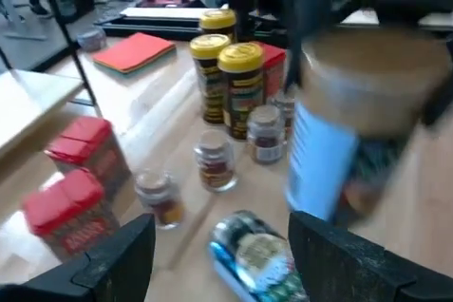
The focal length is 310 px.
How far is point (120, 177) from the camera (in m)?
0.364
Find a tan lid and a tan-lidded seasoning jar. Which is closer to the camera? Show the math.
Tan lid: pixel (374, 69), depth ≈ 13.1 cm
Tan-lidded seasoning jar: pixel (214, 153), depth ≈ 31.1 cm
Compare the depths: 13.1 < 31.1
Closer to the camera: tan lid
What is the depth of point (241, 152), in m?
0.381
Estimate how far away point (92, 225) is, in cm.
27.1
